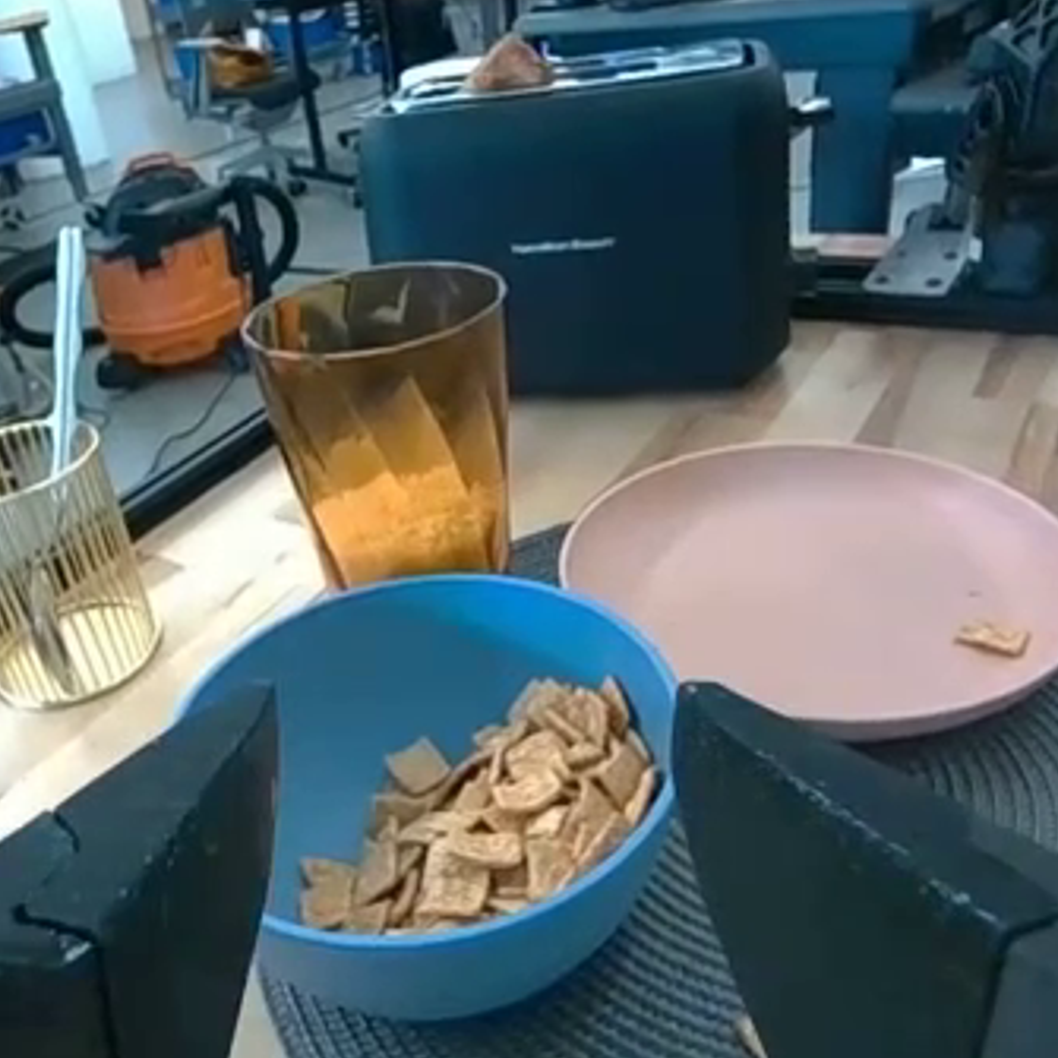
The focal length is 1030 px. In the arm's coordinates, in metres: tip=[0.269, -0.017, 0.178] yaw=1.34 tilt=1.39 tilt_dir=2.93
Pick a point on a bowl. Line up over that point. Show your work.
Bowl: pixel (399, 664)
Where the gripper would land: below the image
Gap right in the image ≈ -0.021 m
Gap up in the image ≈ 0.204 m
Image right, in the arm's axes = (cos(yaw), sin(yaw)) = (cos(1.34), sin(1.34)) = (0.229, 0.973)
Image up, in the arm's axes = (-sin(yaw), cos(yaw)) = (-0.973, 0.229)
Move = gap right × image right + gap up × image up = -0.021 × (0.229, 0.973) + 0.204 × (-0.973, 0.229) = (-0.203, 0.026) m
Target = tip + move = (0.269, -0.017) + (-0.203, 0.026) = (0.066, 0.009) m
Distance to move = √((-0.203)² + 0.026²) = 0.205 m
Lined up to begin with (within 0.02 m)? 0.205 ≥ 0.02, so no
